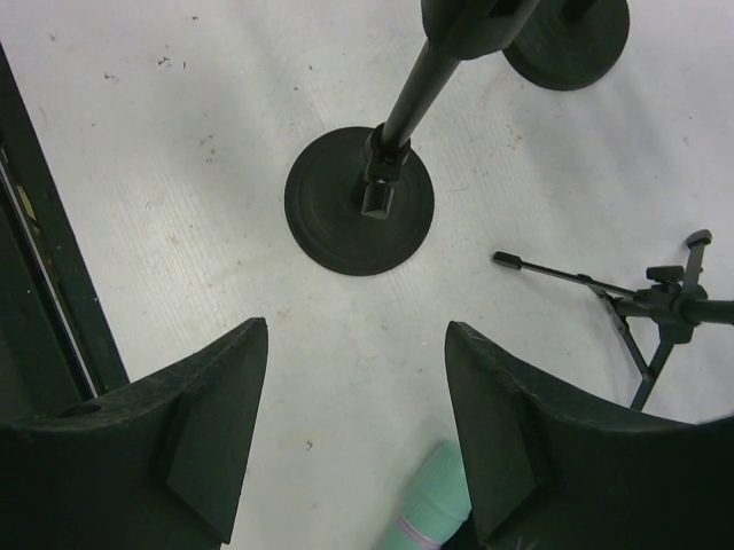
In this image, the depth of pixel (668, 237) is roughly 37.7 cm.
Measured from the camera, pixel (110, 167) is 34.1 cm away.
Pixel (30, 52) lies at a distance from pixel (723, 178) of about 57.1 cm.
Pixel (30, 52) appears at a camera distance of 34.0 cm.
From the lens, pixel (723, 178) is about 38.3 cm away.
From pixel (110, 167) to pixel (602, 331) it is 41.1 cm.
